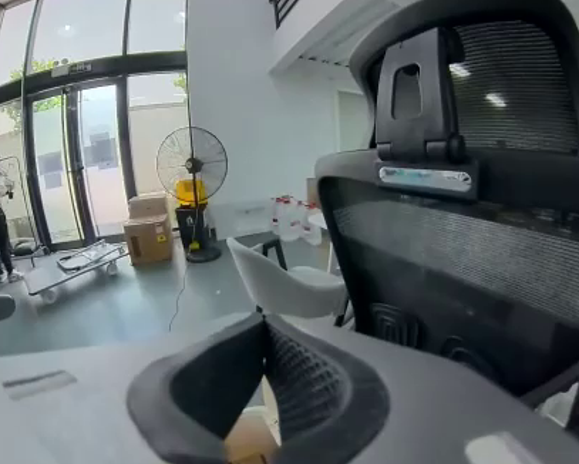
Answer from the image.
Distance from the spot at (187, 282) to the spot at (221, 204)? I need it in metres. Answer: 1.30
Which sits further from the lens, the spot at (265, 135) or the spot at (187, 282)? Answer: spot at (265, 135)
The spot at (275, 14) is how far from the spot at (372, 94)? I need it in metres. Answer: 3.92
